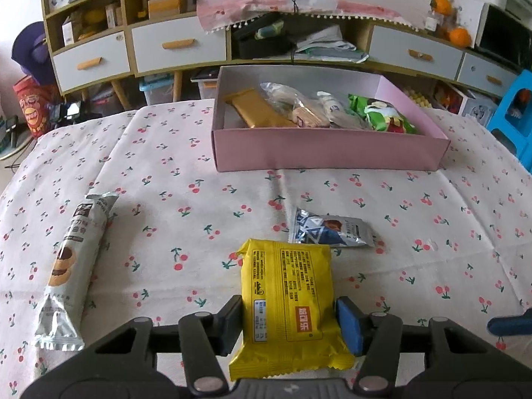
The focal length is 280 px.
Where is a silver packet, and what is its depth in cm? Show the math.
Position in the image: (310, 228)
Edge pixels: (292, 225), (372, 233)
Apparent size = √((372 - 292)² + (233 - 225)²) = 80 px
Actual size ≈ 6.3 cm
Distance = focal length × actual size / apparent size = 280 × 6.3 / 80 = 22.1 cm
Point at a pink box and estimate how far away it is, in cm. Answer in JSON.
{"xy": [241, 147], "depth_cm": 23.6}
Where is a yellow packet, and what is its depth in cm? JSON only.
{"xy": [291, 332], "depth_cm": 13.3}
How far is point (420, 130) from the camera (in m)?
0.311
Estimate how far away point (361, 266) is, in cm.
20.2
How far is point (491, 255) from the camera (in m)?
0.217
